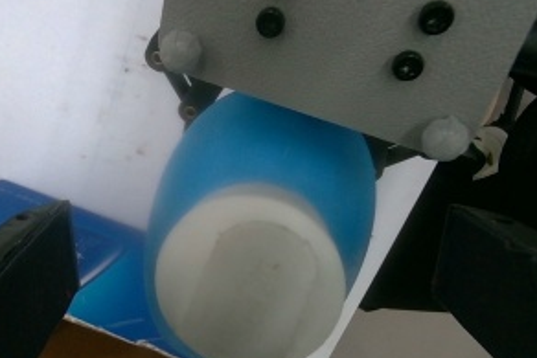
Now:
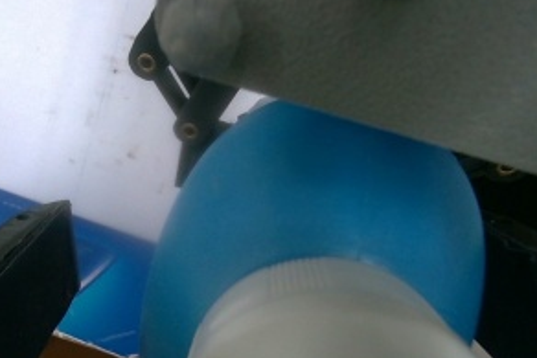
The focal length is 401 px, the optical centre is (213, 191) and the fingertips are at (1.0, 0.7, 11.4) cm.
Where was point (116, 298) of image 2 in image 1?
[126, 287]
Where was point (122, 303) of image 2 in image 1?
[131, 292]
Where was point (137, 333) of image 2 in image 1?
[144, 321]
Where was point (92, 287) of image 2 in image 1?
[103, 275]
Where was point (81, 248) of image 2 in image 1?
[90, 242]
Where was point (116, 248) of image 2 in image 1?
[124, 241]
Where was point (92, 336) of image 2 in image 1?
[103, 322]
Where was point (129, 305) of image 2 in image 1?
[138, 294]
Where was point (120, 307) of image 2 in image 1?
[129, 295]
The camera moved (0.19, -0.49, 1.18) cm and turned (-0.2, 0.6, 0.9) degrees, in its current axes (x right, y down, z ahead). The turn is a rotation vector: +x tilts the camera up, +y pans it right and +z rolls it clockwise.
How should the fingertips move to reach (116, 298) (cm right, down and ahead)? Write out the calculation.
Match in image 1: (126, 287)
Lens distortion: small
With the camera's turn undone = (126, 287) rotated by (0.2, -0.6, -0.9) degrees = (123, 287)
Disparity in y = 287 - 298 = -11 px
Pixels from centre = 287 - 191 = 96 px
Depth = (focal length * move down - pixels from centre * move ahead) / disparity = (401 * (-0.49) - 96 * 1.18) / (-11) = (-196.49 - 113.28) / (-11) = -309.77 / (-11) = 28.2 cm
Right of the camera = (x - centre x) * depth / focal length = (116 - 213) * 28.2 / 401 = -6.8 cm
Down from the camera = (y - centre y) * depth / focal length = (298 - 191) * 28.2 / 401 = 7.5 cm
Offset = (right, down, depth) - fingertips = (-6.8, 7.5, 28.2) - (1.0, 0.7, 11.4) = (-7.8, 6.8, 16.8) cm
Is that point where the fingertips would close? no
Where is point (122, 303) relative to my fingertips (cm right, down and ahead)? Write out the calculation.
Match in image 1: (131, 292)
Lens distortion: small
With the camera's turn undone = (131, 292) rotated by (0.2, -0.6, -0.9) degrees = (128, 292)
Disparity in y = 292 - 303 = -11 px
Pixels from centre = 292 - 191 = 101 px
Depth = (focal length * move down - pixels from centre * move ahead) / disparity = (401 * (-0.49) - 101 * 1.18) / (-11) = (-196.49 - 119.18) / (-11) = -315.67 / (-11) = 28.7 cm
Right of the camera: about -6.6 cm
Down from the camera: about 8.1 cm
Offset = (right, down, depth) - fingertips = (-6.6, 8.1, 28.7) - (1.0, 0.7, 11.4) = (-7.6, 7.4, 17.3) cm
Is that point where the fingertips would close? no
